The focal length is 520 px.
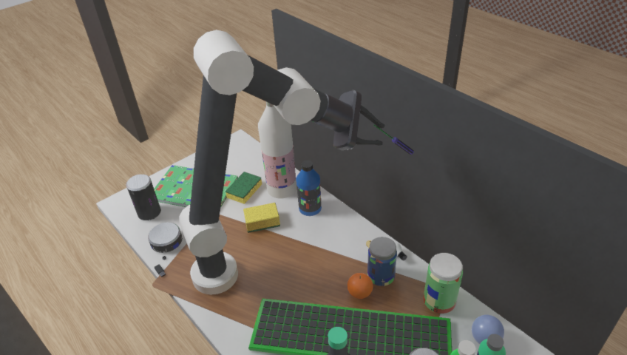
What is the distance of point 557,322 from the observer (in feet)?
4.298

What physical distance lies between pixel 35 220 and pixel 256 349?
1855 millimetres

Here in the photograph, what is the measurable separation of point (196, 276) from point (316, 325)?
0.318 m

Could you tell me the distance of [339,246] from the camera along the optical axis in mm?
1349

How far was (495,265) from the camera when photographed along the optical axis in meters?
1.385

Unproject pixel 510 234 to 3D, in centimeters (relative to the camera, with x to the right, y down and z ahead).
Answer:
(49.1, 14.1, 129.0)

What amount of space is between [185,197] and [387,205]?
0.623 meters

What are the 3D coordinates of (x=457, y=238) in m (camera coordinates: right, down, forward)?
(0.404, 0.172, 1.456)

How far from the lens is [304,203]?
1.407 metres

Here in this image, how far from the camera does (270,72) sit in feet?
3.286

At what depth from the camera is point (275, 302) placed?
3.953 ft

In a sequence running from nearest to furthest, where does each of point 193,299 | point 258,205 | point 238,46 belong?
point 238,46 → point 193,299 → point 258,205

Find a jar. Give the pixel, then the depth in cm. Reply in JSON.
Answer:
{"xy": [443, 282], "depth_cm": 110.6}

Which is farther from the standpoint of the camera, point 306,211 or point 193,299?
point 306,211

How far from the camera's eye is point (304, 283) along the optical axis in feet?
4.145

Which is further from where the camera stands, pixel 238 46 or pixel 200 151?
pixel 200 151

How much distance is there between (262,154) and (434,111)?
1.539 feet

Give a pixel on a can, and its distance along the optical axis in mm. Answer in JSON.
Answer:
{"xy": [143, 197], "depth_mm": 1393}

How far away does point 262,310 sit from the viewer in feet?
3.920

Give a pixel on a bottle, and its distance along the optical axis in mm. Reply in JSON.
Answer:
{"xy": [277, 153], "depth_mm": 1387}
